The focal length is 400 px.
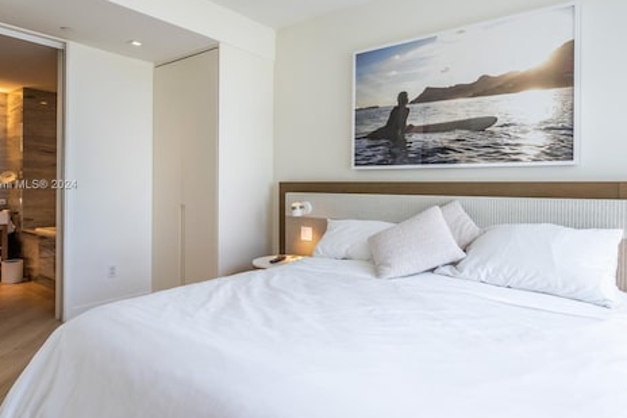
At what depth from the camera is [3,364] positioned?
281 cm

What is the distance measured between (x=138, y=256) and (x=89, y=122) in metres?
1.35

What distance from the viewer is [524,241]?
6.62 ft

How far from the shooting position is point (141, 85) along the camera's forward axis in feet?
13.1

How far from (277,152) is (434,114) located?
1639 millimetres

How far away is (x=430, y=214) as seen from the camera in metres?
2.43

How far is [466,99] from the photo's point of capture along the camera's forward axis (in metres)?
2.61

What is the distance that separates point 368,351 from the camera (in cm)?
121

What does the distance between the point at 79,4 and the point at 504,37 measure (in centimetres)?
285

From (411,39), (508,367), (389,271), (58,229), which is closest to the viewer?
(508,367)

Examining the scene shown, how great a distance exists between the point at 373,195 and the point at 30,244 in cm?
446

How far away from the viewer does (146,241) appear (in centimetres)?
414

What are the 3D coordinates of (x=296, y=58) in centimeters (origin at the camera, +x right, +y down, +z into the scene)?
(-15, -142, 366)

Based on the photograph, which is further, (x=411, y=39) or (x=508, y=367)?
(x=411, y=39)

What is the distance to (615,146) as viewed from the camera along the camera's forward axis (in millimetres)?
2107

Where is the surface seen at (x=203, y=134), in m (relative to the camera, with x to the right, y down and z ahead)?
(-0.98, -0.67, 3.57)

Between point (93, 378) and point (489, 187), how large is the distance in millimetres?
2312

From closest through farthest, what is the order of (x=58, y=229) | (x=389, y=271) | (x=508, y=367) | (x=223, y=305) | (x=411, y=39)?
(x=508, y=367), (x=223, y=305), (x=389, y=271), (x=411, y=39), (x=58, y=229)

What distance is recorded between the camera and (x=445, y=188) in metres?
2.72

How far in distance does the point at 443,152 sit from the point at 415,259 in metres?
0.93

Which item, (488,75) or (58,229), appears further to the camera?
(58,229)

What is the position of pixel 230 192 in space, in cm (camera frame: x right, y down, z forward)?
(-72, -15, 354)

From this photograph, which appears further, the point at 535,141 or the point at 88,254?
the point at 88,254
